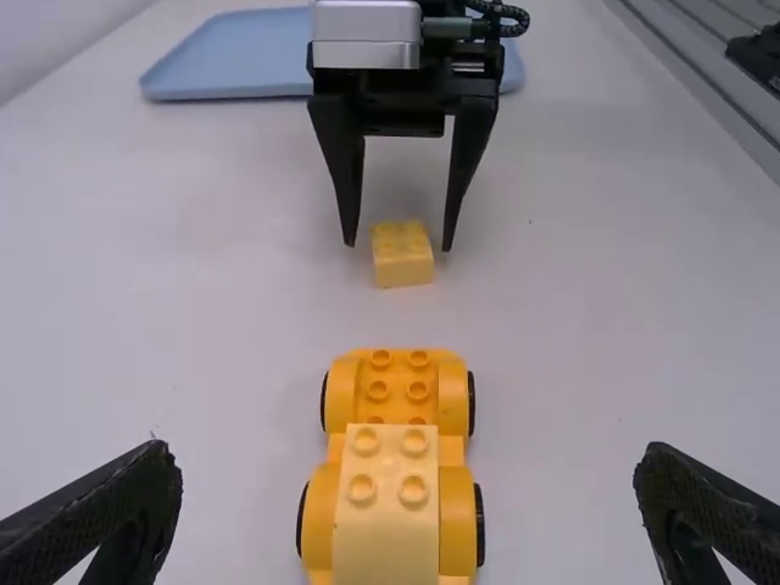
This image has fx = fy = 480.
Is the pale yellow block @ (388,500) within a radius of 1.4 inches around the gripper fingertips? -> No
